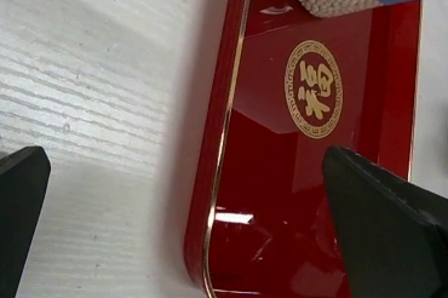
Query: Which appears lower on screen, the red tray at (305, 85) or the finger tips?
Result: The finger tips.
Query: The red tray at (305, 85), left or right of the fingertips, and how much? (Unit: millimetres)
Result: Right 65mm.
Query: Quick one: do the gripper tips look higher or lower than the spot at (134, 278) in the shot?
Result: Higher.
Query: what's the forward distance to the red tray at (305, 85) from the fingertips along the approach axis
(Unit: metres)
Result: 0.093m.
